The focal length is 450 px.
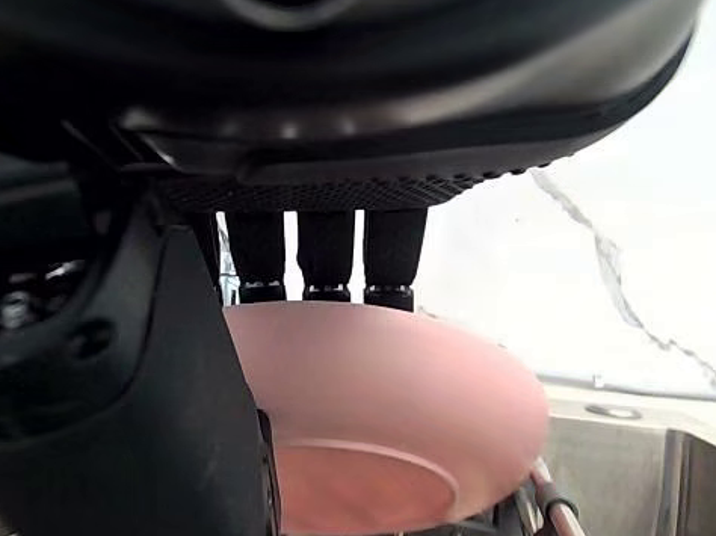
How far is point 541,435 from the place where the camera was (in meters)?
0.127

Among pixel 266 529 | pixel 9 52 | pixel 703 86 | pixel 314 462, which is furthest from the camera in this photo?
pixel 703 86

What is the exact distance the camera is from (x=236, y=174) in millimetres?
59

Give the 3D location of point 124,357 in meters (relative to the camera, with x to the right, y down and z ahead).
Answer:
(-0.026, 0.010, 0.049)

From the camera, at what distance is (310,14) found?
0.143 feet

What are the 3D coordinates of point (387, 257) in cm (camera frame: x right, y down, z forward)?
(0.8, -0.3, 12.2)

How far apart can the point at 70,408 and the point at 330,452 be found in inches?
2.85

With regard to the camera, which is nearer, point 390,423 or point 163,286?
point 163,286

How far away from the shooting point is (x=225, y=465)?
0.065 metres

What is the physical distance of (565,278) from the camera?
1.420ft

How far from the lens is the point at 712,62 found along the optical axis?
1.276 ft

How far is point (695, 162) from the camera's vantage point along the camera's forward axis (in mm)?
397

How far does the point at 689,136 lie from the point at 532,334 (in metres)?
0.206

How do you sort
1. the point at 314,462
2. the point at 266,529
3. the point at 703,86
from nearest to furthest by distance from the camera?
the point at 266,529 → the point at 314,462 → the point at 703,86

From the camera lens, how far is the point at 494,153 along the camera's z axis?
6.3 centimetres

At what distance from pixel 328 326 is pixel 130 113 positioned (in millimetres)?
73

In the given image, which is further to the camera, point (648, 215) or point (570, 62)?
point (648, 215)

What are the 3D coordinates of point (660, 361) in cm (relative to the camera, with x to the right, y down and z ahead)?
(25.6, 8.0, 41.5)

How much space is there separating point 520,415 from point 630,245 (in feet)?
1.157

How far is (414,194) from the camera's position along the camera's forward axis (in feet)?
0.277

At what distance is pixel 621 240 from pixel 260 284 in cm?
38.7
